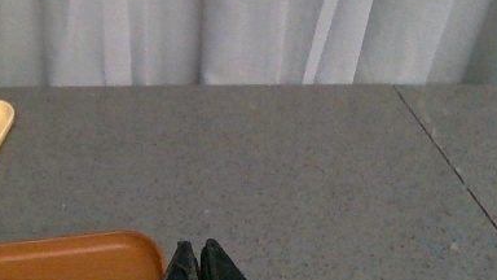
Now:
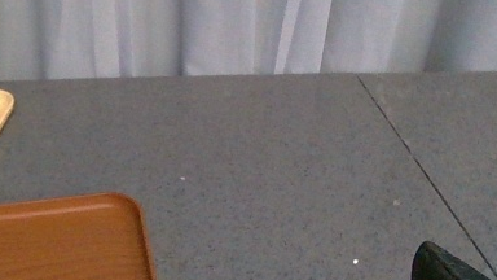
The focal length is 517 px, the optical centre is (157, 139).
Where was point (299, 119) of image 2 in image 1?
[334, 140]
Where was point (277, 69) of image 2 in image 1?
[306, 78]
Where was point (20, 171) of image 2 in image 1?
[20, 199]
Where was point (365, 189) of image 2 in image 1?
[416, 228]
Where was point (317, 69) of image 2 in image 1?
[351, 79]
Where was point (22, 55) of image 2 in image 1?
[24, 59]
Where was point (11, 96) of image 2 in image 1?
[10, 107]
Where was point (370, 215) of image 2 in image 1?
[425, 262]
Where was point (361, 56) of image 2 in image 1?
[400, 67]
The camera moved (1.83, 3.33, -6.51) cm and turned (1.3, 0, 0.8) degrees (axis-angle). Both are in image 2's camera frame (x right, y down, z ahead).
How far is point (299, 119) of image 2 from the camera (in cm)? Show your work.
Same point in image 1: (334, 140)
Lens distortion: small
With the camera's turn undone = (334, 140) rotated by (-1.3, 0, -0.8) degrees = (334, 149)
Shift in x = 334 − 299 = 35 px
Pixels from centre = 334 − 157 = 177 px
Depth = (focal length × move right − pixels from centre × move ahead) / shift = (517 × 1.83 − 177 × (-6.51)) / 35 = (946.11 − (-1152.27)) / 35 = 2098.38 / 35 = 60.0 cm
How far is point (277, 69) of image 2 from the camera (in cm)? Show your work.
Same point in image 1: (306, 78)
Lens distortion: small
With the camera's turn undone = (306, 78) rotated by (-1.3, 0, -0.8) degrees = (305, 88)
Shift in x = 305 − 277 = 28 px
Pixels from centre = 305 − 157 = 148 px
Depth = (focal length × move right − pixels from centre × move ahead) / shift = (517 × 1.83 − 148 × (-6.51)) / 28 = (946.11 − (-963.48)) / 28 = 1909.59 / 28 = 68.2 cm
